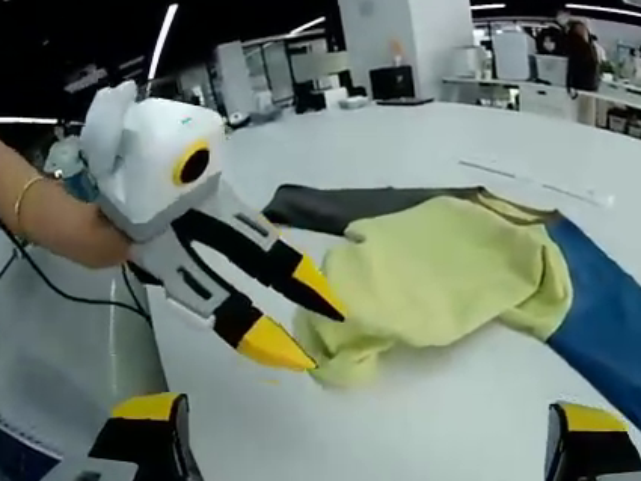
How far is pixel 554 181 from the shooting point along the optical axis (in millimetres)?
410

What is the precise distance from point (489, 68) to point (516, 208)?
257.6 centimetres

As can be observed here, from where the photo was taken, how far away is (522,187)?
413 mm

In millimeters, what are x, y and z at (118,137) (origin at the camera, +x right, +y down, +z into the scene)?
(-99, -49, 127)

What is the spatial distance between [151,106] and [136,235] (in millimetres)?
70

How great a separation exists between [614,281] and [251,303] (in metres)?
0.325

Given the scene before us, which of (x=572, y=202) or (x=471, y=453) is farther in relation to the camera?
(x=572, y=202)

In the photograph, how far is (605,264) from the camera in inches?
9.11

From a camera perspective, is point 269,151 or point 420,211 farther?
point 269,151

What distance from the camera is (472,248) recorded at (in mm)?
292

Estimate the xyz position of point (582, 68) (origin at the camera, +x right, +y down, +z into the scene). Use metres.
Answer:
(1.738, -1.232, 1.390)

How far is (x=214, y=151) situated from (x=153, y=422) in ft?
0.432

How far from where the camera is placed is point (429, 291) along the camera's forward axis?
25.0cm

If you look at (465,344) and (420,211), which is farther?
(420,211)

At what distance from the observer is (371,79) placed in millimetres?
2714

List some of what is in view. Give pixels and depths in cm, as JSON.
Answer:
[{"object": "crumpled yellow-green garment", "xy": [450, 269], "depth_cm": 27.6}, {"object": "white table", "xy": [472, 466], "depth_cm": 13.8}]

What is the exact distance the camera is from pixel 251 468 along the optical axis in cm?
17.7

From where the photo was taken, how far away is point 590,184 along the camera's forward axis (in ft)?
1.245
